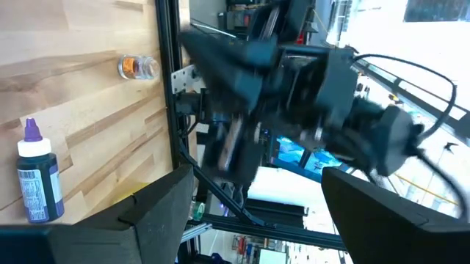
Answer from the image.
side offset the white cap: 22.9 cm left
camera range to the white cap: 25.6 cm
